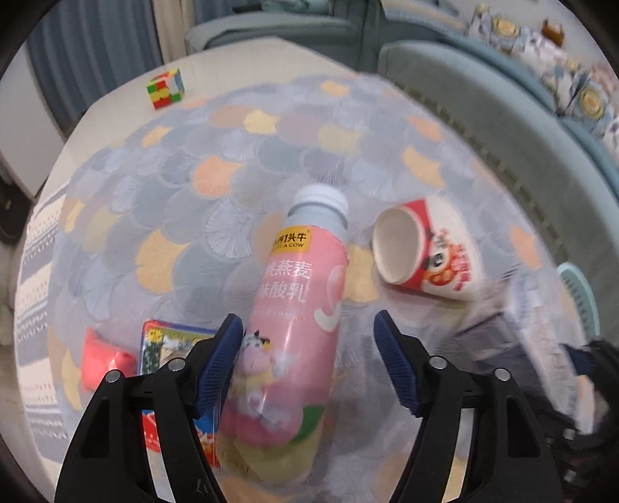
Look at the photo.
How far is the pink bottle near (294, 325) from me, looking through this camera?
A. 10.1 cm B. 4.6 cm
A

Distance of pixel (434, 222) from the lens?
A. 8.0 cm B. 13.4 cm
B

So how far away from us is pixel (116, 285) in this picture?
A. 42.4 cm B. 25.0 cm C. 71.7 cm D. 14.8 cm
D

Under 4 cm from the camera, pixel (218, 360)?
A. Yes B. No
B

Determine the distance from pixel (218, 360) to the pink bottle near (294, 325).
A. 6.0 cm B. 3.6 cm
B

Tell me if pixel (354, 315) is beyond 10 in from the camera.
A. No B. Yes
A

